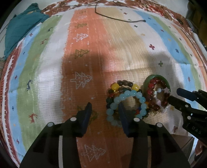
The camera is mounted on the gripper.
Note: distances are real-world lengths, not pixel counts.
Q1. how far apart the spot at pixel (157, 60) and the spot at pixel (134, 107)
Tell me briefly.
A1. About 13.2cm apart.

Q2. How far into the scene is the spot at pixel (70, 127), counting from the camera? Tell me briefly.
A2. Roughly 6.4cm from the viewpoint.

Q3. What is the distance between the camera and the spot at pixel (93, 141)? Tell me briefly.
A3. Roughly 10.6cm from the viewpoint.

